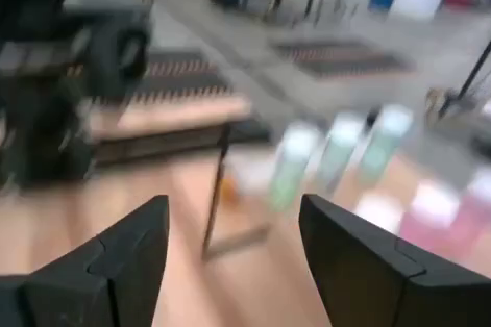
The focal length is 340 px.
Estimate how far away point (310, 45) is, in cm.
370.2
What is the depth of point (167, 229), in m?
0.100
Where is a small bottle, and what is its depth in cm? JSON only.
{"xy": [395, 118], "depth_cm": 31.0}
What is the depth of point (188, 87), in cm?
260.2
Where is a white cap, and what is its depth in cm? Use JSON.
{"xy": [435, 206], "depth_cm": 21.7}
